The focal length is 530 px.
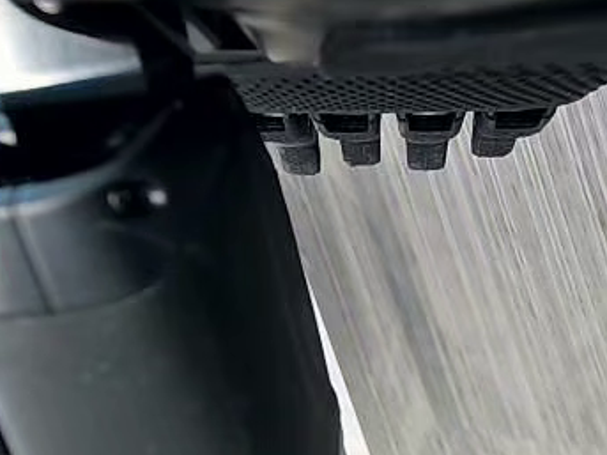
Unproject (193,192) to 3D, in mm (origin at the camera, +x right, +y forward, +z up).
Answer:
(-10, 54, 3)

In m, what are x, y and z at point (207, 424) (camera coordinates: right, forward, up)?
(-0.010, 0.056, -0.021)

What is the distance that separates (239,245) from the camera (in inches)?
2.25

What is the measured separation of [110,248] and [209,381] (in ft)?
0.054

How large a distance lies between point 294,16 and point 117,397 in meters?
0.040

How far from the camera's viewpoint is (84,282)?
5.1 centimetres

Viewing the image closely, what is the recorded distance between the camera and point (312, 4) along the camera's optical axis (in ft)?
0.164

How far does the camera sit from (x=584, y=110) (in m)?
0.641

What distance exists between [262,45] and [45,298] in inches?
1.27

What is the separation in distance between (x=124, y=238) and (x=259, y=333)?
0.056 feet

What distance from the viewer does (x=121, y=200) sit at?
5.1cm

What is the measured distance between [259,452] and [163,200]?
0.096ft

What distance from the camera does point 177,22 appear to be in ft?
0.180

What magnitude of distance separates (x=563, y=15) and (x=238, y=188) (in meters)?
0.036

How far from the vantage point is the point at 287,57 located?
0.195 ft

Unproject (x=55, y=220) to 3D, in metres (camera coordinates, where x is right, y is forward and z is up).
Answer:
(-0.021, 0.050, 0.000)

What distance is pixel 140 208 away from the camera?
5.1 centimetres

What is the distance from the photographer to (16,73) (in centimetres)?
5.5
